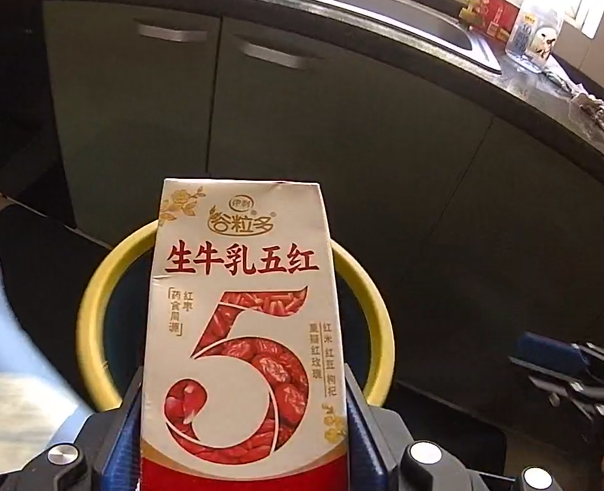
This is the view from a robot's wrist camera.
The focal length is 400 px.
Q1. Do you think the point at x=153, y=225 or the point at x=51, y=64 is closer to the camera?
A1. the point at x=153, y=225

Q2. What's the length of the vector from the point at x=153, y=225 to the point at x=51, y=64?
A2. approx. 62.2 cm

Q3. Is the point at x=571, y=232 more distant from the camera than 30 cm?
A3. yes

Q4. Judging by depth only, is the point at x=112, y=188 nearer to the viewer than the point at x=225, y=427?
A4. no

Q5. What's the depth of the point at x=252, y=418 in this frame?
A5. approx. 9.2 cm

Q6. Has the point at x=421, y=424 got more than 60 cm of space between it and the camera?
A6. yes

